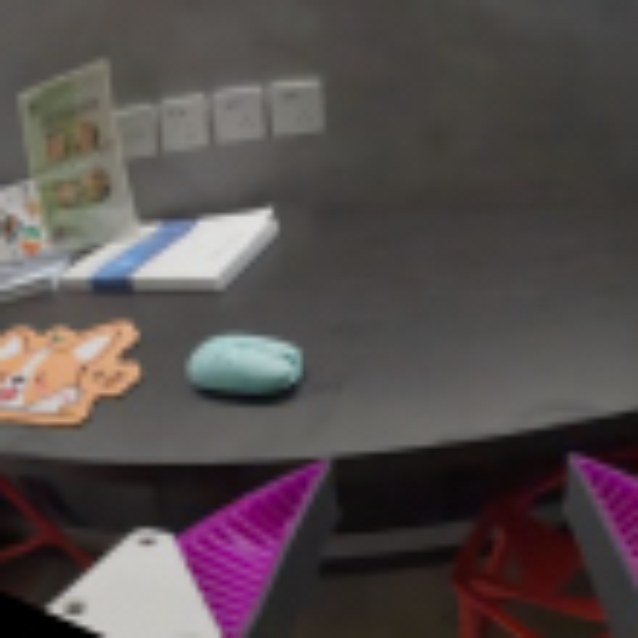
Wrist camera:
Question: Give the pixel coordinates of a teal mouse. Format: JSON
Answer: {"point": [246, 368]}

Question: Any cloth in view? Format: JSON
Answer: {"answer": false}

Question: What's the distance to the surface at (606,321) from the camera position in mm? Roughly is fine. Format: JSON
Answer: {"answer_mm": 447}

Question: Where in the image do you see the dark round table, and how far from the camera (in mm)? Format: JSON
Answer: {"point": [542, 350], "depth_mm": 426}

